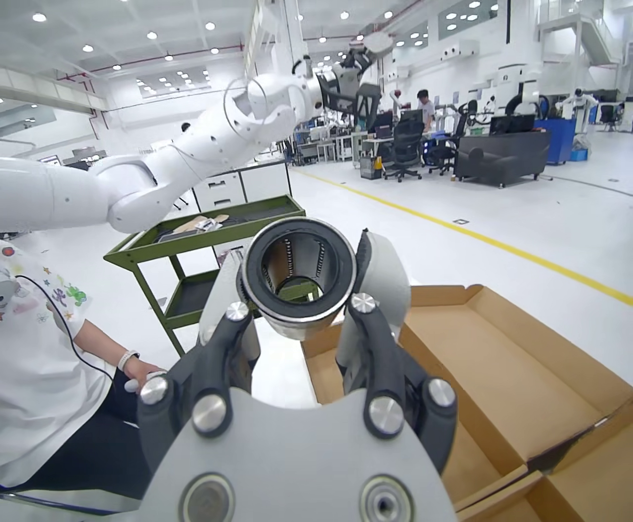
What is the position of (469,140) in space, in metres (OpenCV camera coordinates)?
(2.340, -1.611, 3.301)

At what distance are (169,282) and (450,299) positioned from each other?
93.97 inches

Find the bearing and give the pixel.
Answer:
[301, 324]

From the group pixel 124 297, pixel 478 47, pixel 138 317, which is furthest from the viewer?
pixel 478 47

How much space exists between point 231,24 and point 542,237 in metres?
6.960

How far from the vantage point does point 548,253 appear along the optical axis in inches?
64.61

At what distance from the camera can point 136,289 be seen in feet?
7.201

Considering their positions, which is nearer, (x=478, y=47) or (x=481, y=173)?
(x=481, y=173)

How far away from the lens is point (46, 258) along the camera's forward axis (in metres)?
3.136

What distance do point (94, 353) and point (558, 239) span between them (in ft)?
9.526

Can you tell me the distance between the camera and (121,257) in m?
0.805

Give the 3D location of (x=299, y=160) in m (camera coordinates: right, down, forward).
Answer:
(-0.262, -2.441, 6.407)

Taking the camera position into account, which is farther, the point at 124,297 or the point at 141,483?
the point at 124,297

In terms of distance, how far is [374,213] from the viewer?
2.988 metres

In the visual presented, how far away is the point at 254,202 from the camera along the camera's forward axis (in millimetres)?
1153

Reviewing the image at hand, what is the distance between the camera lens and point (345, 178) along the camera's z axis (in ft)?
16.299

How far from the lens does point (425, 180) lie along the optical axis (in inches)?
157.89

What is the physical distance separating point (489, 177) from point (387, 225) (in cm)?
194.7
